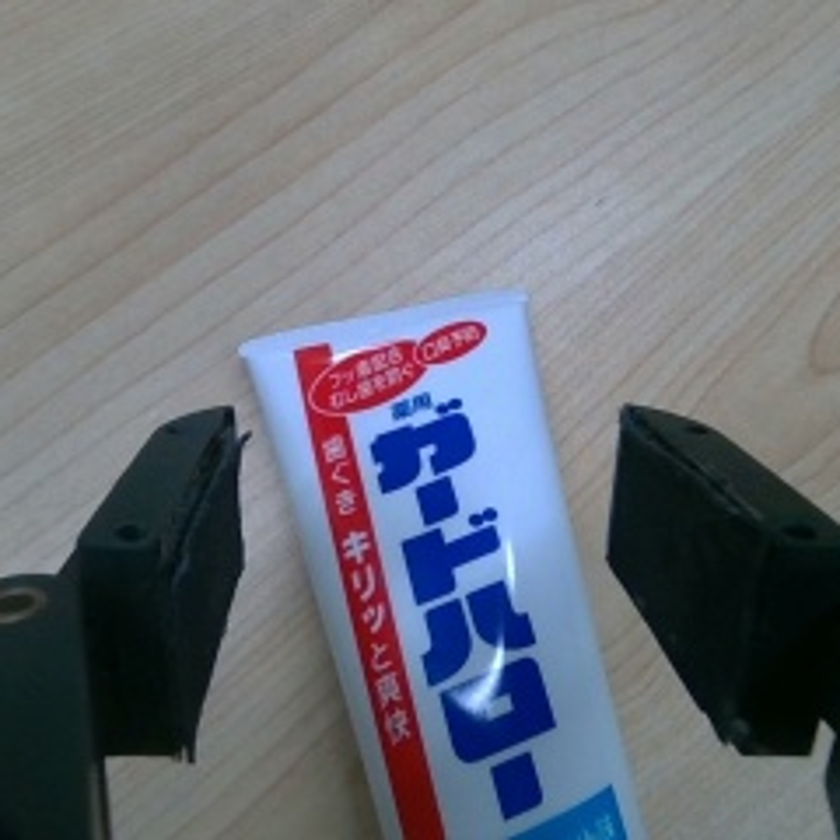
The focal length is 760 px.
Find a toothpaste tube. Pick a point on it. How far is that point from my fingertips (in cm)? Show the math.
Where the fingertips would meet: pixel (414, 433), depth ~ 11.2 cm
Toothpaste tube: pixel (400, 393), depth ~ 15.0 cm
Forward = object depth - fingertip depth = 15.0 - 11.2 = 3.8 cm
Right of the fingertips ~ 0.1 cm
Down from the fingertips ~ -0.7 cm
Total distance = sqrt(forward**2 + right**2 + down**2) = sqrt(3.8**2 + 0.1**2 + (-0.7)**2) = 3.9 cm
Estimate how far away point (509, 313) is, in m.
0.16
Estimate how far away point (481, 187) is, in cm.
17.6
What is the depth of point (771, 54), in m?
0.18
